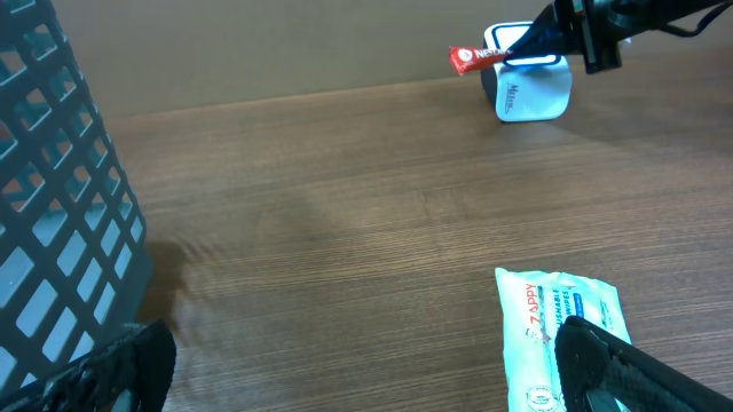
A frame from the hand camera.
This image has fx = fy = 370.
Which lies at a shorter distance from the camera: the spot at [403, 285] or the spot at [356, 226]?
The spot at [403, 285]
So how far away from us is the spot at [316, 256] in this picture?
31.8 cm
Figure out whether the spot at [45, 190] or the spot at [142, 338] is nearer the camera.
The spot at [142, 338]
